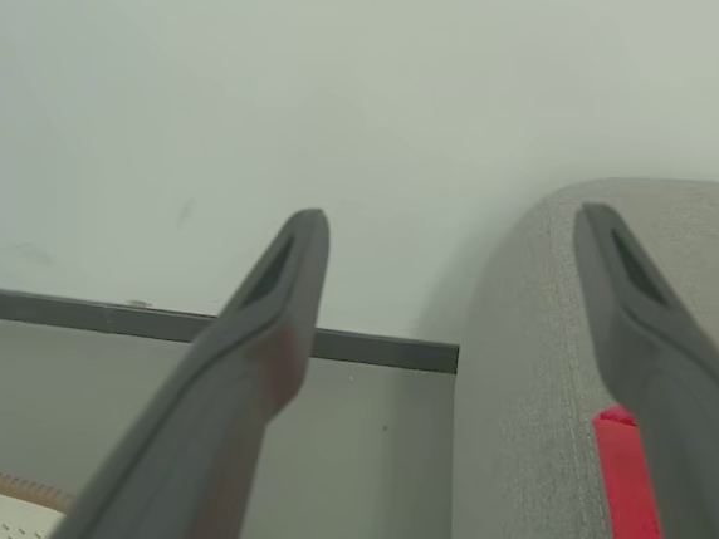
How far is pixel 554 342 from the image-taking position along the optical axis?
13.29 inches

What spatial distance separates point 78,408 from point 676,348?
0.70 metres

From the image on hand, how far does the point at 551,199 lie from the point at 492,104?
0.313ft

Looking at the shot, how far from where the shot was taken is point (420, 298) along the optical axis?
2.124 feet

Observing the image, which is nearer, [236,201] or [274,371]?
[274,371]

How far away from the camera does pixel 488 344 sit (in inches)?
16.34

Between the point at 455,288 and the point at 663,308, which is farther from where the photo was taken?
the point at 455,288

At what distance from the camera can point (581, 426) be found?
11.47 inches

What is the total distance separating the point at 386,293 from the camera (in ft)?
2.13

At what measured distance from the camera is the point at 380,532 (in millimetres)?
600

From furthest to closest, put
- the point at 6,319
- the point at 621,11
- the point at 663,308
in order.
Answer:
the point at 6,319
the point at 621,11
the point at 663,308

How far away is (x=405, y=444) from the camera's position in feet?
2.19

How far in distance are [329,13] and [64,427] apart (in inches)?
19.22

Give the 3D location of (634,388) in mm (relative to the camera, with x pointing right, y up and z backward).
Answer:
(38, -16, -83)

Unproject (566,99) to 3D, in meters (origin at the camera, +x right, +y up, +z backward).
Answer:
(0.163, 0.133, -0.464)

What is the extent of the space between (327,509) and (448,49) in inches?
17.12

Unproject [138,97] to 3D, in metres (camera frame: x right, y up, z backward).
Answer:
(-0.185, 0.145, -0.527)

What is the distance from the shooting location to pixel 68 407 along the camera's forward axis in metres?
0.68

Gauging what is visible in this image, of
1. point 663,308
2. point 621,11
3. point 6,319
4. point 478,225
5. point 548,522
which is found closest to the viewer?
point 663,308

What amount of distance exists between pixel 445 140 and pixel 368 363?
12.51 inches

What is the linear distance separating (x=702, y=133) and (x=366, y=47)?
277mm

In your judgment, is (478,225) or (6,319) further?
(6,319)

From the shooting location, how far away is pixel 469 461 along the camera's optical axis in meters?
0.40
